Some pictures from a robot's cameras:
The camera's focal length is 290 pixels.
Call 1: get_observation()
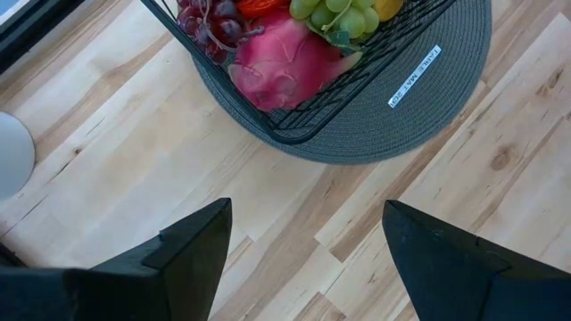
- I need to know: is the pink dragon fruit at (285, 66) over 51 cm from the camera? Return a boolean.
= False
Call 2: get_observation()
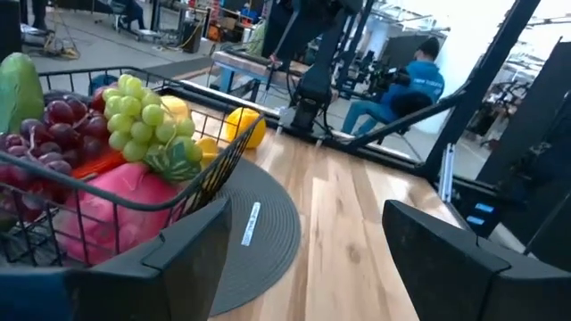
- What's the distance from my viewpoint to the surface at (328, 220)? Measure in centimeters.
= 45.8
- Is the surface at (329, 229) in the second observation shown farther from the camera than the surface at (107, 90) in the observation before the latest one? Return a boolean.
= True
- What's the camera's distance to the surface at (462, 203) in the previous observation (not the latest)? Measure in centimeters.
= 34.3
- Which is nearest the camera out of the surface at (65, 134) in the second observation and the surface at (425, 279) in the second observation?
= surface at (425, 279) in the second observation
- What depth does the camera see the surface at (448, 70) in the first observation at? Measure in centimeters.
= 35.0
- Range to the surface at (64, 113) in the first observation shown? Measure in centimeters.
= 30.9
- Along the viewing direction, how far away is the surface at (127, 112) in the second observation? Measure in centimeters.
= 25.3
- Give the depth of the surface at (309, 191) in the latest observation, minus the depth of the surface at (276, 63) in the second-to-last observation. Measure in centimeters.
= 28.2
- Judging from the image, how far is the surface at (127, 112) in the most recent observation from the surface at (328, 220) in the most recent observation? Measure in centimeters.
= 32.1
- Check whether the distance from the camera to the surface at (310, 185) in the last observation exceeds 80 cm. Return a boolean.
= False
